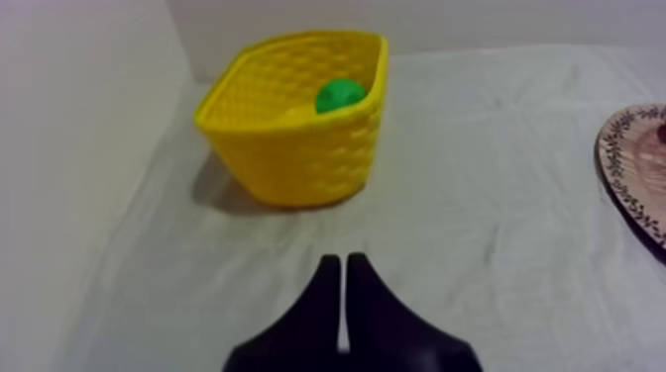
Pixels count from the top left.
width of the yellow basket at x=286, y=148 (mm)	188
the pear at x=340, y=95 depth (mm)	466
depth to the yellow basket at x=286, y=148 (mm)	343
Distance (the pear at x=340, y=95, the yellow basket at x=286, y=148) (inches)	6.1
